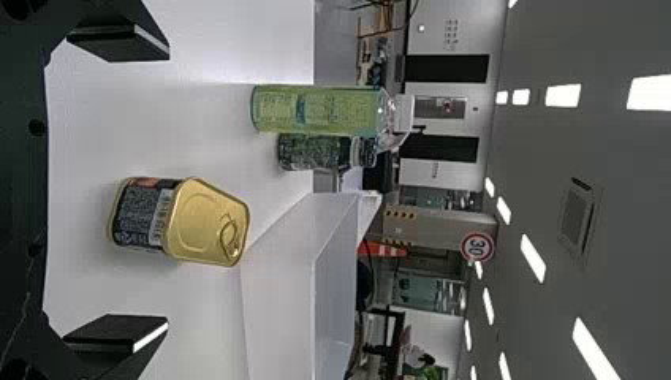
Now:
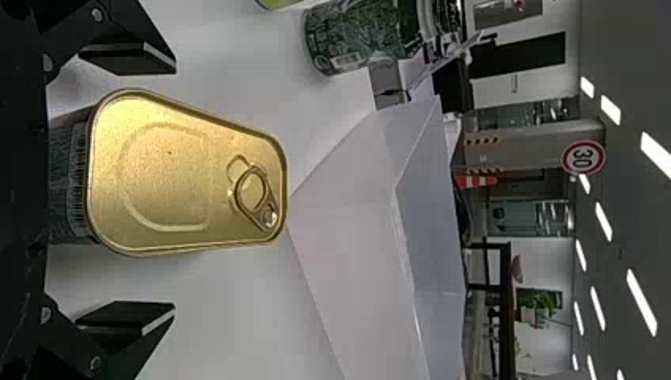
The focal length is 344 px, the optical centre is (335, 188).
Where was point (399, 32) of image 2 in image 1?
[337, 161]
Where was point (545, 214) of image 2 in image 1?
[444, 292]
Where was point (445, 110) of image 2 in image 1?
[369, 188]
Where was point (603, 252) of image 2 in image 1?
[485, 334]
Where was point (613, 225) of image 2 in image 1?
[495, 311]
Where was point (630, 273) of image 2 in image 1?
[503, 355]
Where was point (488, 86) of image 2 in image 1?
[413, 166]
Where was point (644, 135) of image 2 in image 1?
[524, 237]
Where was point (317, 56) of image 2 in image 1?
[282, 159]
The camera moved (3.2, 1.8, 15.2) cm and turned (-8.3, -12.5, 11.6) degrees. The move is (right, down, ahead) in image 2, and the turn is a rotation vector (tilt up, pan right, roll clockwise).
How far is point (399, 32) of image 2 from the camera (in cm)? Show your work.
Match in image 1: (337, 161)
Lens distortion: small
Without the rotation = (337, 161) rotated by (8.3, 12.5, -11.6) degrees = (403, 101)
Parallax in y = 101 − 32 = 69 px
Pixels from centre = 101 − 188 = -87 px
Depth = (focal length × move down − pixels from centre × move ahead) ÷ parallax = (344 × 1.8 − (-87) × 15.2) ÷ 69 = (619.2 − (-1322.4)) ÷ 69 = 1941.6 ÷ 69 = 28.1 cm
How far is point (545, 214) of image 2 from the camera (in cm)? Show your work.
Match in image 1: (444, 292)
Lens distortion: small
Without the rotation = (444, 292) rotated by (8.3, 12.5, -11.6) degrees = (545, 214)
Parallax in x = 545 − 545 = 0 px, too small to triangulate
Estimated depth ≈ 799.8 cm
